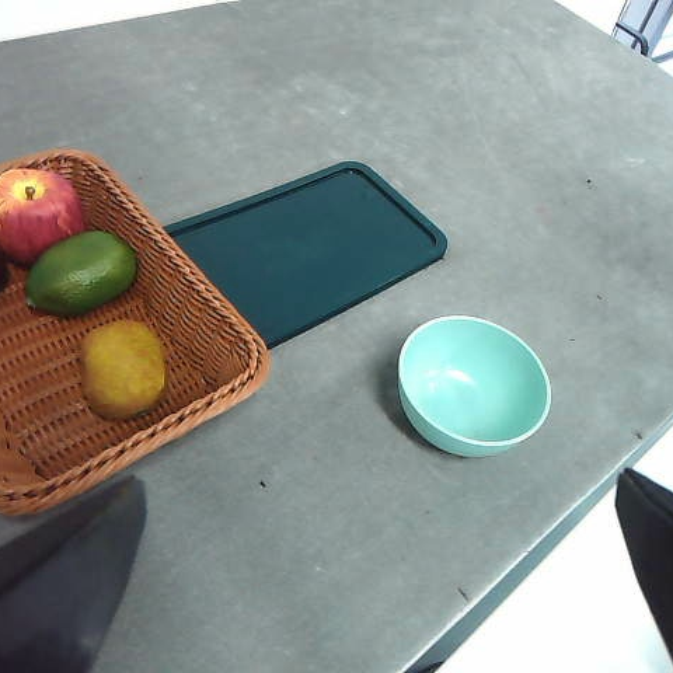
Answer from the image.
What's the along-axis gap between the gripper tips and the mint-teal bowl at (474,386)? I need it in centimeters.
37.6 centimeters
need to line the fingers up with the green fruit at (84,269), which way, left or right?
Left
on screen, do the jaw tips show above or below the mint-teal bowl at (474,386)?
Below
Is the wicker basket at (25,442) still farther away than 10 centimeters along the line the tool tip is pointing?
Yes
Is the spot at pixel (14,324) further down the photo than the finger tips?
No
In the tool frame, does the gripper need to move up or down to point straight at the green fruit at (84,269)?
Down
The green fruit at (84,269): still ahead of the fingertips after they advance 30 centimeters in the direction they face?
Yes
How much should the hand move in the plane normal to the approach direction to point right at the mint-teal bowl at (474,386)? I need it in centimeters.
Right 7.5 centimeters / down 15.2 centimeters
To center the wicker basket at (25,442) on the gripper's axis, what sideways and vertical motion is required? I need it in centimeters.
Left 24.3 centimeters / down 14.8 centimeters
